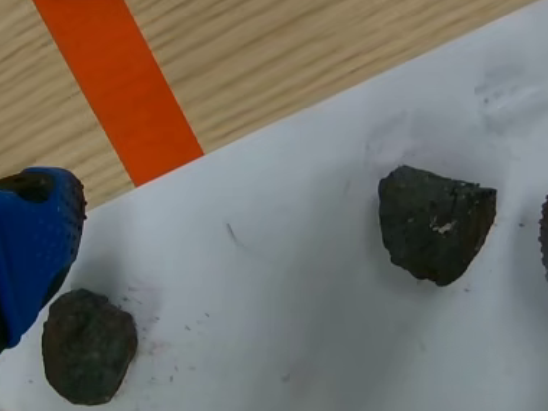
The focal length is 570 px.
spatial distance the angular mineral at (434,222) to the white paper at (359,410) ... 63 mm
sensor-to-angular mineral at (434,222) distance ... 118 mm
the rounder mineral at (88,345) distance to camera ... 137 mm
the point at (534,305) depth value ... 140 mm
